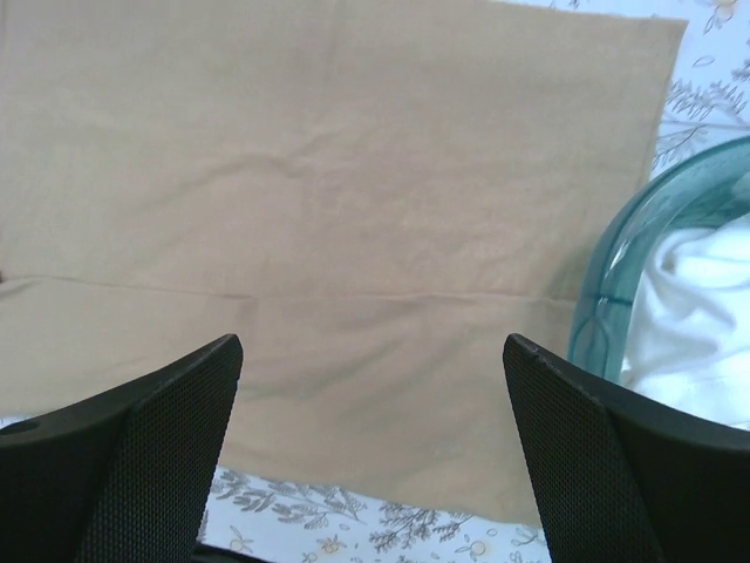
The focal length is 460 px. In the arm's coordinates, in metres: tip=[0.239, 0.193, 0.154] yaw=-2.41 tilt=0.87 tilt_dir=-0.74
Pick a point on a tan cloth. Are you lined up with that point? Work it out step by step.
Tan cloth: pixel (370, 188)
Spot straight below the gripper: (400, 316)
Error right in the picture ≈ -0.019 m
Error up in the picture ≈ 0.081 m
Picture right, in the arm's axes = (cos(yaw), sin(yaw)) = (cos(-2.41), sin(-2.41)) = (-0.744, -0.668)
Picture up, in the arm's axes = (-sin(yaw), cos(yaw)) = (0.668, -0.744)
Move = error right * picture right + error up * picture up = -0.019 * (-0.744, -0.668) + 0.081 * (0.668, -0.744) = (0.068, -0.048) m
Target = tip + move = (0.239, 0.193) + (0.068, -0.048) = (0.307, 0.145) m
Length of the move = sqrt(0.068^2 + (-0.048)^2) = 0.083 m
Lined up (within 0.02 m)? 0.083 >= 0.02, so no
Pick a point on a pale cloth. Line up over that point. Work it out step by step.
Pale cloth: pixel (688, 334)
Spot straight below the gripper: (400, 316)
Error right in the picture ≈ 0.135 m
Error up in the picture ≈ -0.002 m
Picture right, in the arm's axes = (cos(yaw), sin(yaw)) = (cos(-2.41), sin(-2.41)) = (-0.744, -0.668)
Picture up, in the arm's axes = (-sin(yaw), cos(yaw)) = (0.668, -0.744)
Move = error right * picture right + error up * picture up = 0.135 * (-0.744, -0.668) + (-0.002) * (0.668, -0.744) = (-0.102, -0.089) m
Target = tip + move = (0.239, 0.193) + (-0.102, -0.089) = (0.137, 0.104) m
Length of the move = sqrt((-0.102)^2 + (-0.089)^2) = 0.135 m
Lined up before moving (within 0.02 m)? 0.135 >= 0.02, so no
